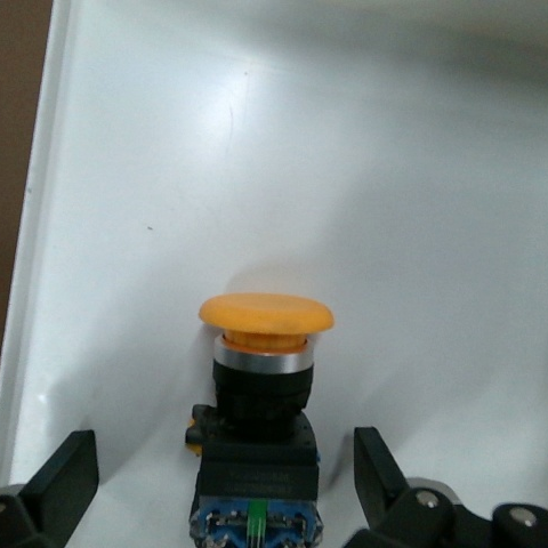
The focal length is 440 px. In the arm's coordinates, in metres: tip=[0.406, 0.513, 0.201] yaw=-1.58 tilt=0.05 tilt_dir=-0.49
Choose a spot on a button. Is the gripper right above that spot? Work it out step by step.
Button: at (262, 394)
Going straight down, the gripper lands at: (225, 436)
Error right in the picture ≈ 0.012 m
Error up in the picture ≈ 0.026 m
Picture right, in the arm's axes = (cos(yaw), sin(yaw)) = (cos(-1.58), sin(-1.58)) = (-0.009, -1.000)
Picture up, in the arm's axes = (-sin(yaw), cos(yaw)) = (1.000, -0.009)
Move = error right · picture right + error up · picture up = 0.012 · (-0.009, -1.000) + 0.026 · (1.000, -0.009) = (0.026, -0.012) m
New position = tip + move = (0.406, 0.513) + (0.026, -0.012) = (0.432, 0.501) m
Distance to move = √(0.026² + (-0.012)²) = 0.029 m
Lined up (within 0.02 m)? 0.029 ≥ 0.02, so no
